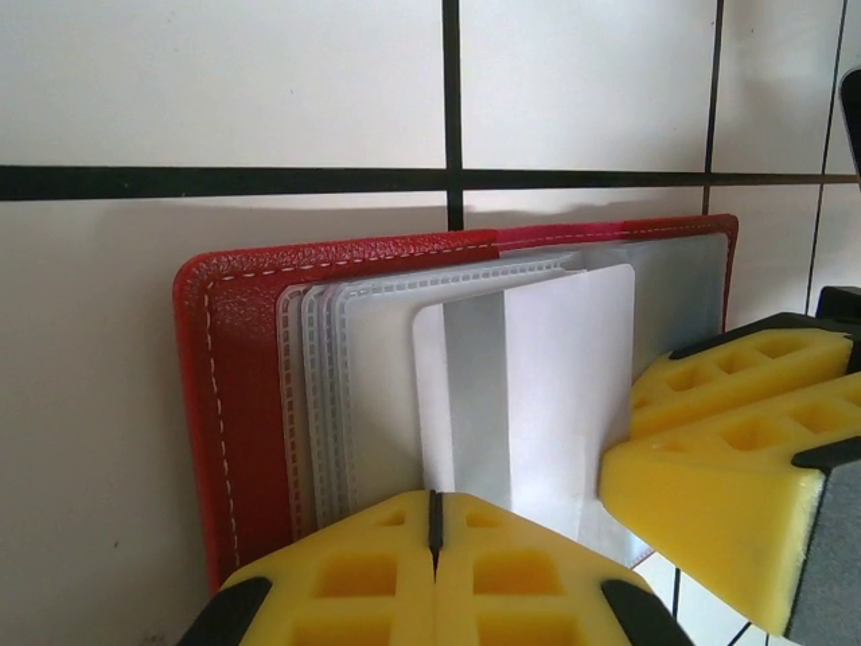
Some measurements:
gripper tip distance to the red card holder at (225, 290) ... 5.4 cm
